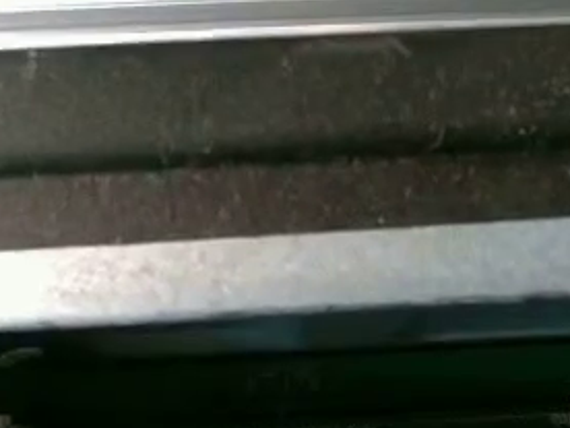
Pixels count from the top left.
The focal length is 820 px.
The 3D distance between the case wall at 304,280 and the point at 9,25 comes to 22 centimeters.
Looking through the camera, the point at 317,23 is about 24 centimeters away.
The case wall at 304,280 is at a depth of 5 centimeters.
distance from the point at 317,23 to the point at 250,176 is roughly 20 centimeters
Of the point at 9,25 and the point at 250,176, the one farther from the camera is the point at 9,25.
